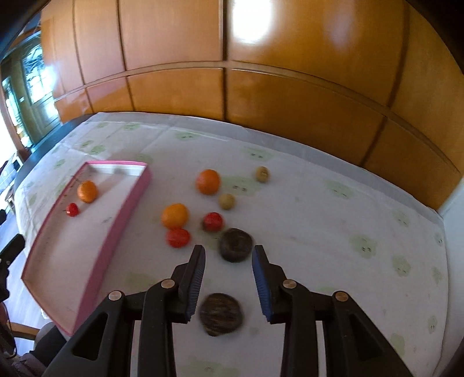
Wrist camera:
Operator: What does the red tomato at (x=176, y=237) measure across?
Robot: 31 millimeters
Operator: Judging from the image, how far is the red tomato at (x=176, y=237) from the dark brown fruit at (x=221, y=316)?
Robot: 108 millimeters
Operator: distance camera the red tomato at (x=176, y=237)
Robot: 211 millimeters
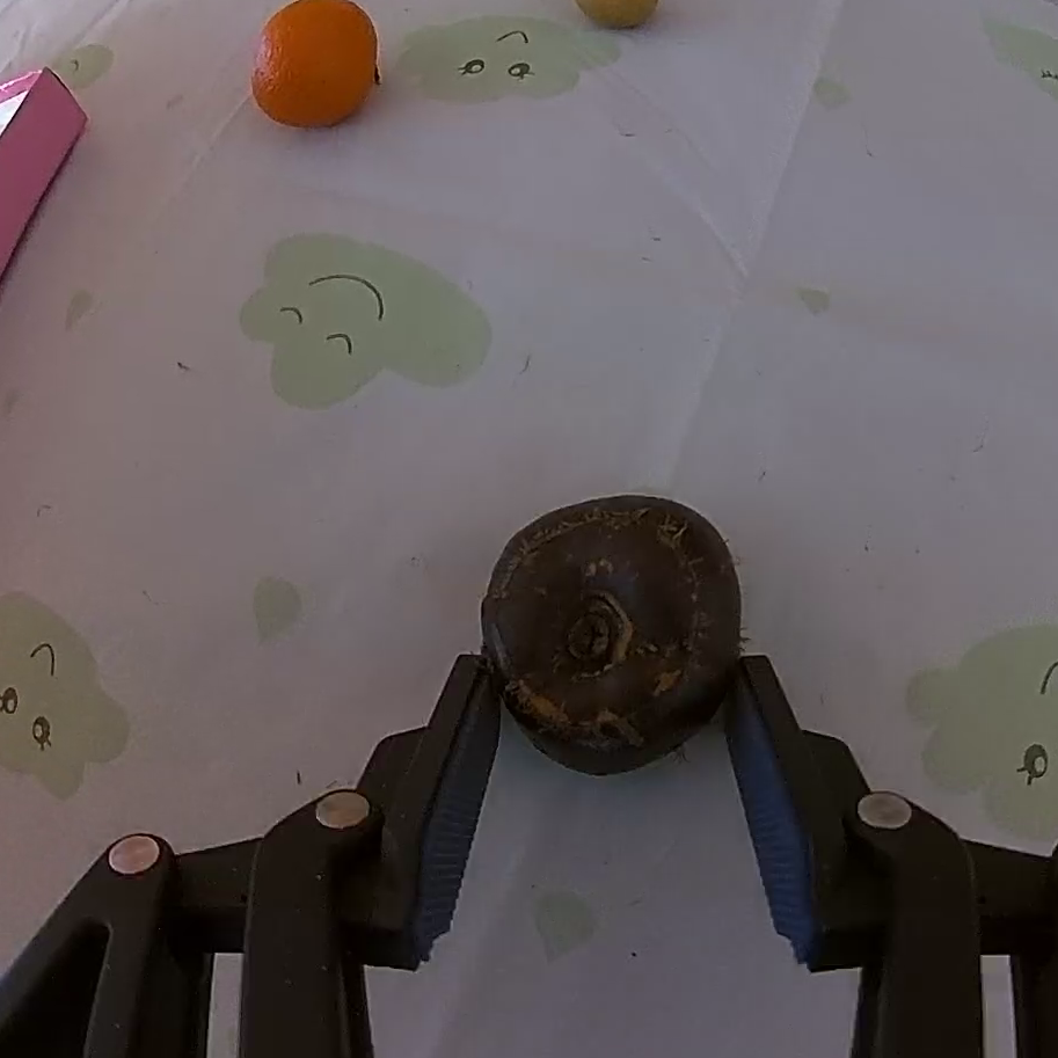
Operator: What does the dark wrinkled fruit at (x=615, y=598) measure across?
Robot: 41 millimeters
Operator: Judging from the image, how far is the orange at (x=313, y=70) from the dark wrinkled fruit at (x=615, y=598)?
Robot: 155 millimeters
Operator: distance camera the orange at (x=313, y=70)
Robot: 152 millimeters
